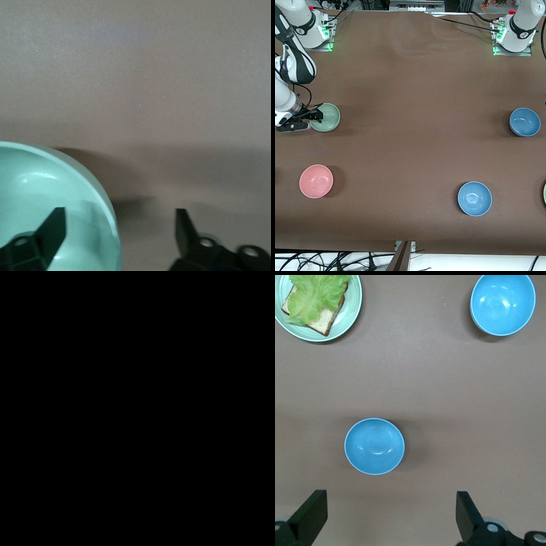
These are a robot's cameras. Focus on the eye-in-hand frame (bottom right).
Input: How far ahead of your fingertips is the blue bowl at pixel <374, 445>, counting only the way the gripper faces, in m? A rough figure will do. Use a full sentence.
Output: Moving straight along its axis, the tool tip reaches the level of the blue bowl at pixel <374, 445> after 0.37 m.
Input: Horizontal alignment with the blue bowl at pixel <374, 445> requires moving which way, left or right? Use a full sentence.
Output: To bring the tool in line with the blue bowl at pixel <374, 445>, nudge it left.
